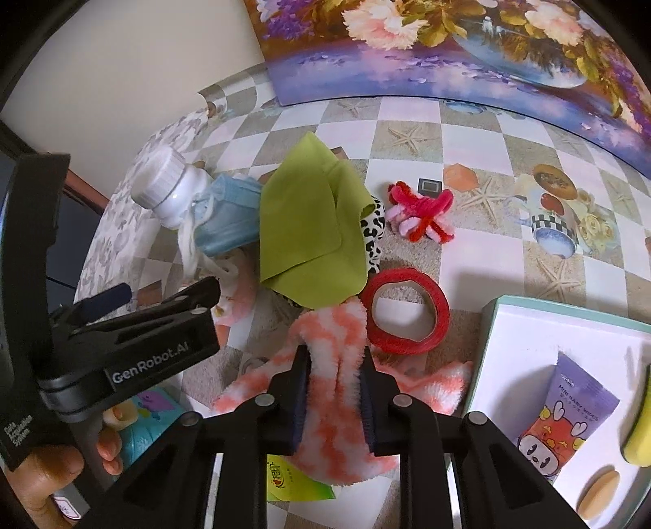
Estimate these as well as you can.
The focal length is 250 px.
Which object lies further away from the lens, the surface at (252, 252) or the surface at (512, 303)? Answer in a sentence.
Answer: It's the surface at (252, 252).
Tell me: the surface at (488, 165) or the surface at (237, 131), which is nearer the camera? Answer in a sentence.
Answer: Pretty sure it's the surface at (488, 165).
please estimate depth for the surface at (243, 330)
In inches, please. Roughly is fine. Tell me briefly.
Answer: Looks like 7 in.
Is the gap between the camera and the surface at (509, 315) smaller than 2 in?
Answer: no
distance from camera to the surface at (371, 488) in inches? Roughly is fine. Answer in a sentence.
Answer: It's 5 in away.
